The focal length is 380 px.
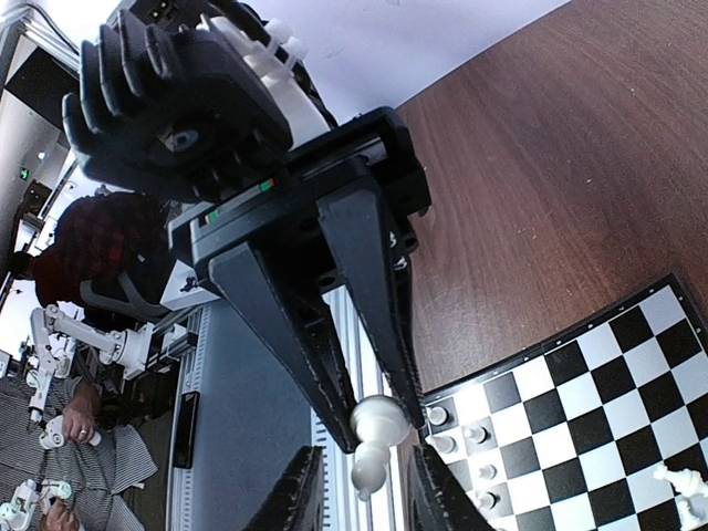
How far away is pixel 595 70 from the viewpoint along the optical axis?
39.6 centimetres

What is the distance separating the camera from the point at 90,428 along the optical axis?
730 mm

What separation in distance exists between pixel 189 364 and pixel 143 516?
444 millimetres

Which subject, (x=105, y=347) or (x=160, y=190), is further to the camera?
(x=105, y=347)

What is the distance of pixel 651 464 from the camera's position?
0.19 meters

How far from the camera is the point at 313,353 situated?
115 mm

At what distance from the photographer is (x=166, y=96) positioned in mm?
53

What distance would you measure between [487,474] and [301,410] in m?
0.28

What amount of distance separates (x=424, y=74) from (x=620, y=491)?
0.71 metres

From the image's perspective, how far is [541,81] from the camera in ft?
1.49

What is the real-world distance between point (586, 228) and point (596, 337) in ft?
0.39

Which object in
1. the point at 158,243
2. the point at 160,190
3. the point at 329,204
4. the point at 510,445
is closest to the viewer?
the point at 160,190

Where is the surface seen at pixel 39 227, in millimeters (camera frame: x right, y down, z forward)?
(-2883, -319, 2515)

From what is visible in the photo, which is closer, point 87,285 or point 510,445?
point 510,445

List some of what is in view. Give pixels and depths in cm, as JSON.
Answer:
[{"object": "cream bishop", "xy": [375, 437], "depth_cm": 10.5}]

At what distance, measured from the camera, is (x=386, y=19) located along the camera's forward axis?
22.51 inches

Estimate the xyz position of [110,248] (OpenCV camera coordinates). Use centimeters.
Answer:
(-89.8, -5.2, 114.8)

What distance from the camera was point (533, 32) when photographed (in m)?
0.51
